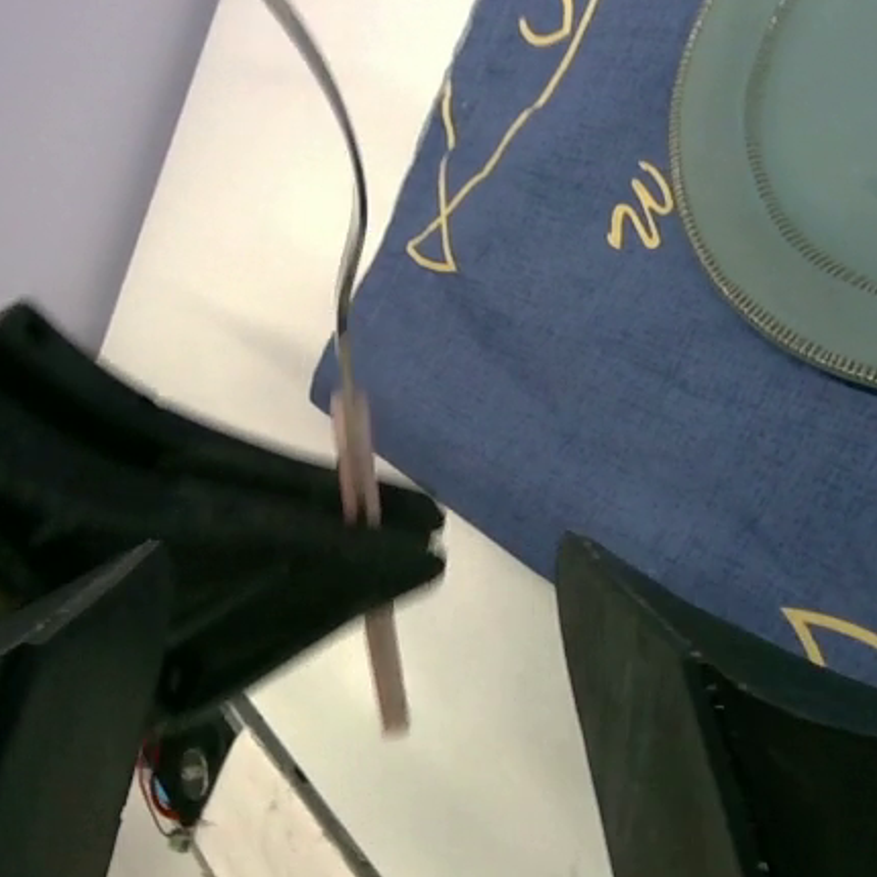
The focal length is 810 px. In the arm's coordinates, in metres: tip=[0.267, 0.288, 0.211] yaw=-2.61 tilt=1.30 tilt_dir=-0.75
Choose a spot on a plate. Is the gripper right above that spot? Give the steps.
Plate: pixel (857, 119)
Going straight down, the gripper lands at: (762, 617)
Error right in the image ≈ 0.062 m
Error up in the image ≈ 0.155 m
Image right, in the arm's axes = (cos(yaw), sin(yaw)) = (cos(-2.61), sin(-2.61)) = (-0.862, -0.507)
Image up, in the arm's axes = (-sin(yaw), cos(yaw)) = (0.507, -0.862)
Move = error right × image right + error up × image up = 0.062 × (-0.862, -0.507) + 0.155 × (0.507, -0.862) = (0.025, -0.165) m
New position = tip + move = (0.267, 0.288) + (0.025, -0.165) = (0.292, 0.123) m
Distance to move = √(0.025² + (-0.165)²) = 0.167 m
Lined up (within 0.02 m)? 0.167 ≥ 0.02, so no
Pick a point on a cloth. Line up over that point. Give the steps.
Cloth: pixel (561, 378)
Going straight down, the gripper lands at: (762, 617)
Error right in the image ≈ -0.066 m
Error up in the image ≈ 0.105 m
Image right, in the arm's axes = (cos(yaw), sin(yaw)) = (cos(-2.61), sin(-2.61)) = (-0.862, -0.507)
Image up, in the arm's axes = (-sin(yaw), cos(yaw)) = (0.507, -0.862)
Move = error right × image right + error up × image up = -0.066 × (-0.862, -0.507) + 0.105 × (0.507, -0.862) = (0.110, -0.057) m
New position = tip + move = (0.267, 0.288) + (0.110, -0.057) = (0.377, 0.231) m
Distance to move = √(0.110² + (-0.057)²) = 0.124 m
Lined up before moving (within 0.02 m)? 0.124 ≥ 0.02, so no
